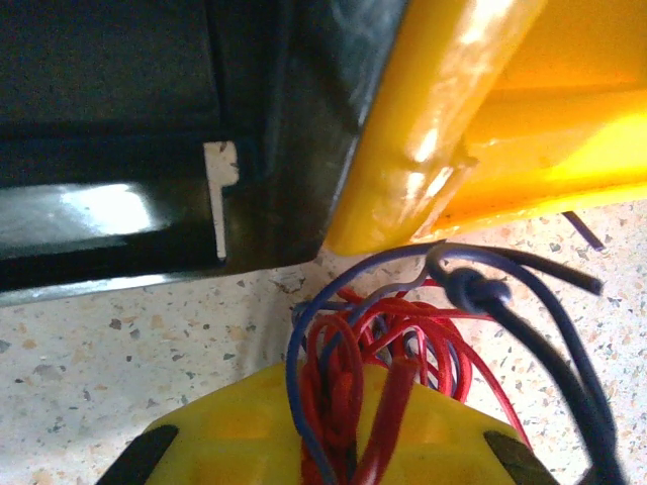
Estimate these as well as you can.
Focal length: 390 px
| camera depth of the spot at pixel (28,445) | 0.086m |
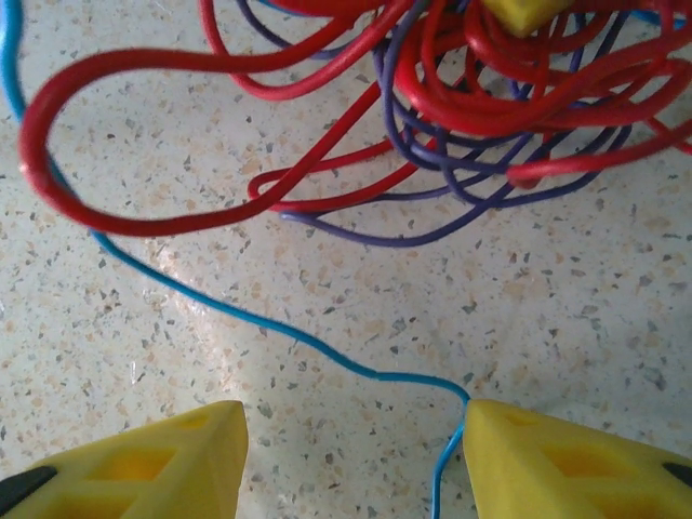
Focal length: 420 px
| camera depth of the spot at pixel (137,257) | 0.118m |
